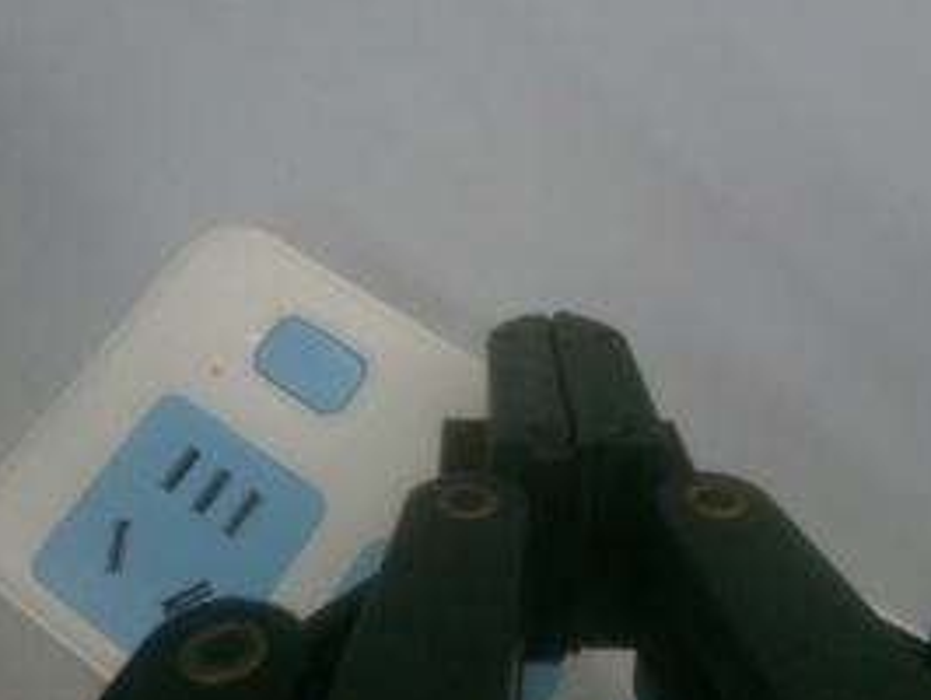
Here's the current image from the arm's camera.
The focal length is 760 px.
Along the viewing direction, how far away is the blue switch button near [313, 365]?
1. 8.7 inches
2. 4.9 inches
2.
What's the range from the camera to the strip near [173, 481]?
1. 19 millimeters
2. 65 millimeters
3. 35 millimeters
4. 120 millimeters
4.
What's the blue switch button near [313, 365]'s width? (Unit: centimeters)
1.2 centimeters
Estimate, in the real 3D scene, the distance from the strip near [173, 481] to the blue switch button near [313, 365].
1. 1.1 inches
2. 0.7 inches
1.
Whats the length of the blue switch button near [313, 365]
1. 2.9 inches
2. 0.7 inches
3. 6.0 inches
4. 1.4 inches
2.
